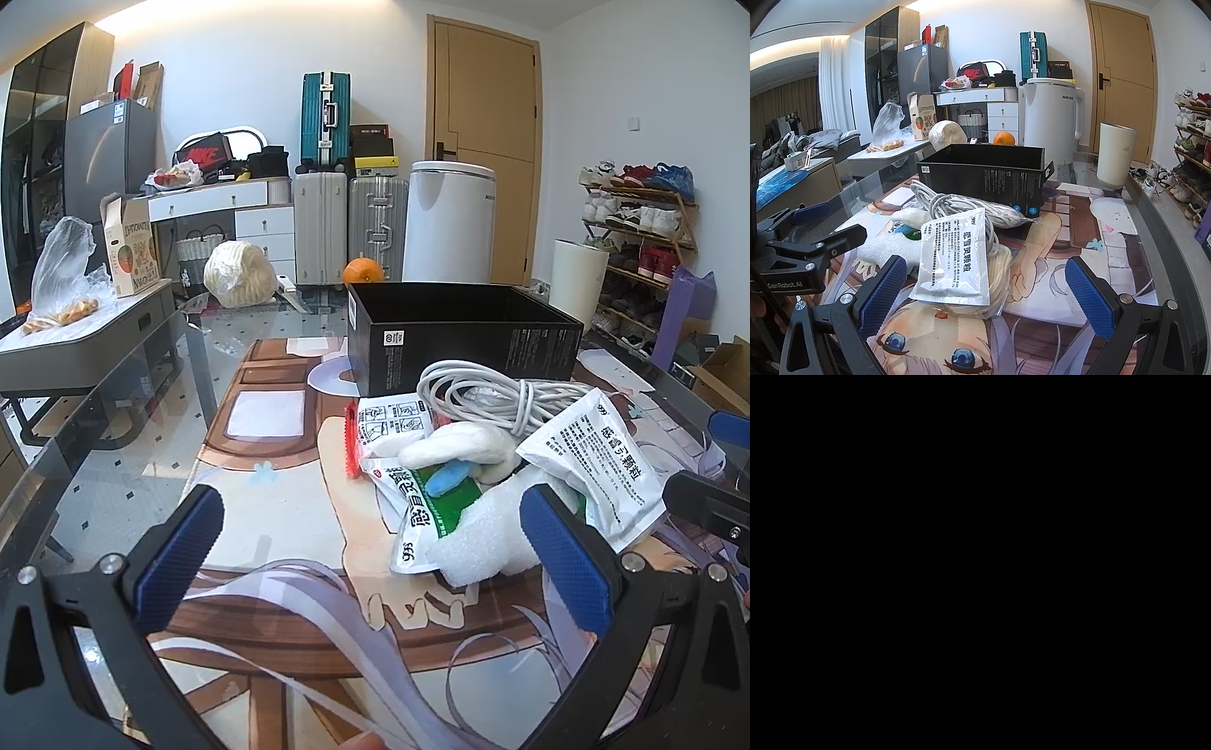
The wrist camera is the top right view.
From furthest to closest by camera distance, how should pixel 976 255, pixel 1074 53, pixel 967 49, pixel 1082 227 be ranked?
pixel 967 49 > pixel 1074 53 > pixel 1082 227 > pixel 976 255

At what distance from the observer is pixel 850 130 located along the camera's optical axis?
2.856m

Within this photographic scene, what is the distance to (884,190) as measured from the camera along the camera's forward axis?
369 mm

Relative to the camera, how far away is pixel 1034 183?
0.223 metres

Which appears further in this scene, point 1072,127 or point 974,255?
point 1072,127

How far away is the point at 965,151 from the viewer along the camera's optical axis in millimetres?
353

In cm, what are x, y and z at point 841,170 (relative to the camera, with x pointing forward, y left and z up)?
(152.0, 136.1, 20.0)

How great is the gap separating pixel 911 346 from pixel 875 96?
3.225m

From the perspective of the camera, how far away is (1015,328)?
11.8cm

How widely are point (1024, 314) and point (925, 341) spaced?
0.083 m

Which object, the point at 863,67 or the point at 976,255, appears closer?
the point at 976,255

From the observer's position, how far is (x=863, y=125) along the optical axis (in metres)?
2.746

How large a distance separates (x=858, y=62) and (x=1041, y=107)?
11.346 feet

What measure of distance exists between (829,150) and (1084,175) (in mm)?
1926

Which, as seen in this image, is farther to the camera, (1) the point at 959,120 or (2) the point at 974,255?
(1) the point at 959,120

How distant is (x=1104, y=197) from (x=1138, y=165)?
2.260 metres

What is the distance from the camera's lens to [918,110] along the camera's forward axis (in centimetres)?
118.5

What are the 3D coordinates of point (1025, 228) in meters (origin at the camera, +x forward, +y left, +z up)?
(0.235, -0.056, -0.052)

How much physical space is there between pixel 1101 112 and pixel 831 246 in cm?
258.6

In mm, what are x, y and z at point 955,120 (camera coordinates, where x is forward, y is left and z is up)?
(2616, 363, 964)

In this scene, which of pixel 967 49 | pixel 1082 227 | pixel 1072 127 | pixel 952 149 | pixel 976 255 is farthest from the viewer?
pixel 967 49

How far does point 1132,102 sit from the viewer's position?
1649mm

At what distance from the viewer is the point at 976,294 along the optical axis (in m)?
0.124
